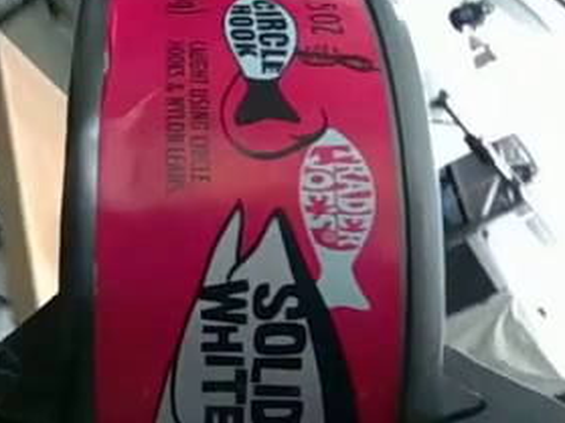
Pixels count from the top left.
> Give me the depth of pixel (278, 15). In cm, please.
roughly 6.6 centimetres
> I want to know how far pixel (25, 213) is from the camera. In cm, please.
roughly 23.4 centimetres
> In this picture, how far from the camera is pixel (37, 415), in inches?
roughly 2.3 inches
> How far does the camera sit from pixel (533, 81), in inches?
roughly 173.8 inches
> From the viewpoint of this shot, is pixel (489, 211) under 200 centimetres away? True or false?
false
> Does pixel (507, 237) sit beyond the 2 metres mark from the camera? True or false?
true
